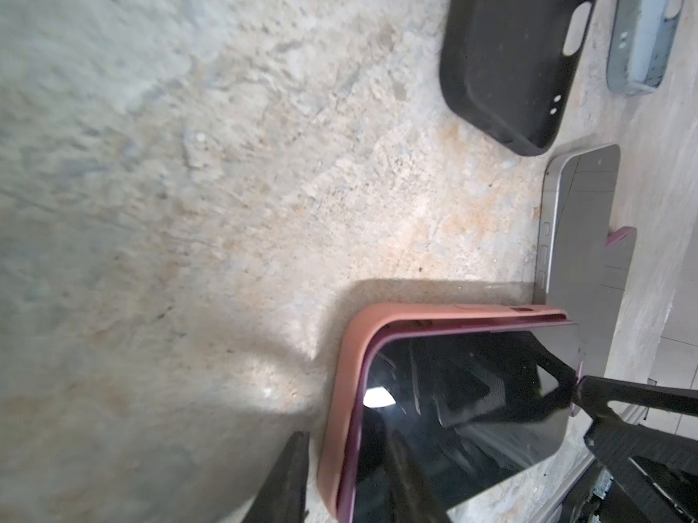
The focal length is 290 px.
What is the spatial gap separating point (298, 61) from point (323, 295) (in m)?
0.058

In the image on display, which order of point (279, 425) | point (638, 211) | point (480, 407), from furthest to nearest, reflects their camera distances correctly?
point (638, 211), point (480, 407), point (279, 425)

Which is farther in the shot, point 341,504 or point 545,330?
point 545,330

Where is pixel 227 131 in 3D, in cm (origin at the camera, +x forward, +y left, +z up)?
(6.7, 2.8, 2.7)

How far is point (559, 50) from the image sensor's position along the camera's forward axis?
0.448ft

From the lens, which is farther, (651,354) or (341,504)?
(651,354)

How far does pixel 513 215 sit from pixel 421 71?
0.084 metres

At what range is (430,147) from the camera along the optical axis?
0.106 meters

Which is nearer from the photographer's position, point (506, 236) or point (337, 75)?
point (337, 75)

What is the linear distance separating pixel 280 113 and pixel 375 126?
0.100ft

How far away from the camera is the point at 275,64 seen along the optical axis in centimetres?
7.1

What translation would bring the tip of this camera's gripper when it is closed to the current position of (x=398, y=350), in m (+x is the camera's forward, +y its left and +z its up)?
(0.001, -0.019, 0.030)

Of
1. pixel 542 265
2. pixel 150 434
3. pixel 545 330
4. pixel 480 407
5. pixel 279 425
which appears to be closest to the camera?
pixel 150 434

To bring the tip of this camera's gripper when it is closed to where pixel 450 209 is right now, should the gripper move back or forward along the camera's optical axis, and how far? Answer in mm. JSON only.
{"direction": "forward", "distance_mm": 27}

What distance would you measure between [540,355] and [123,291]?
0.554 feet

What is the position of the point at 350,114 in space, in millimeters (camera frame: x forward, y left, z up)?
(85, 0, 39)

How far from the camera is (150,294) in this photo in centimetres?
6.3

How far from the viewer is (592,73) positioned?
169 millimetres

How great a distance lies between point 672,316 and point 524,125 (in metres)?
0.661

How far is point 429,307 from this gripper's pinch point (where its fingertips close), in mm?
54

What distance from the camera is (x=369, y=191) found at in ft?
0.306

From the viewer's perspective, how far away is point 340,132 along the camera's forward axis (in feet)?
0.276

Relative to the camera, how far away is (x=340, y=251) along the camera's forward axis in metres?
0.090

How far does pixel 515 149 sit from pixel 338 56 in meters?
0.091

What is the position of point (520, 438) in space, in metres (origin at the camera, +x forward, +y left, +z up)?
(0.144, -0.086, -0.083)

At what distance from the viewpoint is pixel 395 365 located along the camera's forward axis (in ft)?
0.302

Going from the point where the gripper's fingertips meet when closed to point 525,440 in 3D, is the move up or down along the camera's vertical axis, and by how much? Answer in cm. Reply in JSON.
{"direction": "down", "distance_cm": 3.0}
